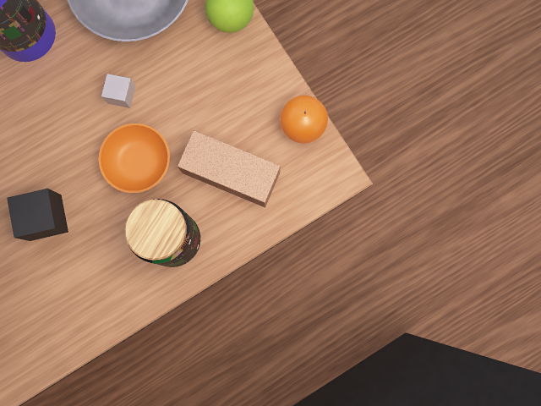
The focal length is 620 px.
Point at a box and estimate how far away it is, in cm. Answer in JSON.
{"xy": [229, 168], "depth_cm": 85.3}
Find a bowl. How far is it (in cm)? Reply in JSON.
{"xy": [133, 157], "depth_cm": 90.5}
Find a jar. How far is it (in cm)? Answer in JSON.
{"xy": [161, 233], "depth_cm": 75.0}
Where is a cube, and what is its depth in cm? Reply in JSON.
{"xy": [118, 90], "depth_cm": 88.8}
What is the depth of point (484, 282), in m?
1.490
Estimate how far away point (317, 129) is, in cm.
86.1
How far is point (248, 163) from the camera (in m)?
0.854
